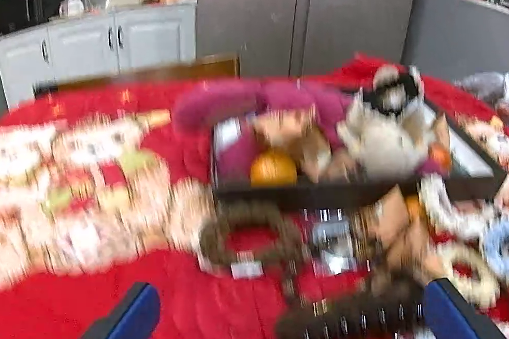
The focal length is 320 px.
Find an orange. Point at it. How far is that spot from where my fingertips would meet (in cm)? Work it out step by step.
Where the fingertips would meet: pixel (292, 272), depth: about 13.1 cm
Orange: pixel (273, 168), depth: about 26.6 cm
Forward = object depth - fingertip depth = 26.6 - 13.1 = 13.5 cm
Right of the fingertips: about -1.6 cm
Down from the fingertips: about -5.3 cm
Total distance = sqrt(forward^2 + right^2 + down^2) = sqrt(13.5^2 + (-1.6)^2 + (-5.3)^2) = 14.6 cm
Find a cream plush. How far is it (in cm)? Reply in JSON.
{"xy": [384, 146], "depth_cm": 26.2}
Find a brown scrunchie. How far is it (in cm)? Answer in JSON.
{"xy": [249, 239], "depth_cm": 24.3}
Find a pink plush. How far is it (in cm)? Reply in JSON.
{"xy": [249, 102], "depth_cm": 30.5}
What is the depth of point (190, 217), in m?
0.257
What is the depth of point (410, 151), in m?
0.270
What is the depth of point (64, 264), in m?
0.200
